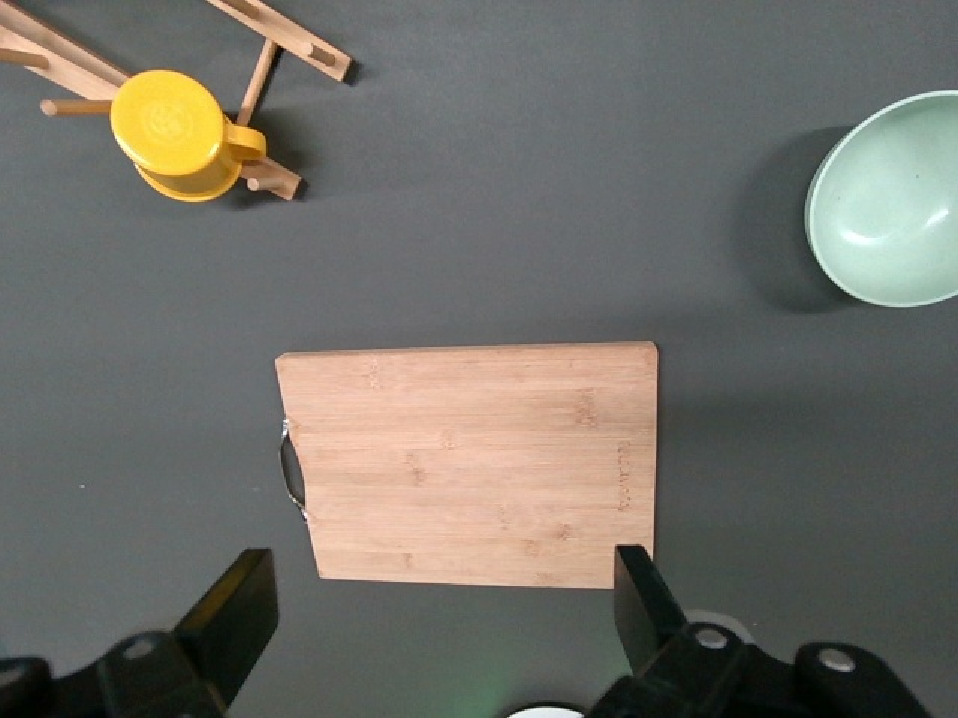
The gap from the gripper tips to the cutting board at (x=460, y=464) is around 36.1 centimetres.
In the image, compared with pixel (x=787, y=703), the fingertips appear higher.
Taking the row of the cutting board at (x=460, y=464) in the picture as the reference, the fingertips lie below it.
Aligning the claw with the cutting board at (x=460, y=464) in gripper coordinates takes 1.1 centimetres to the left and 5.8 centimetres down.
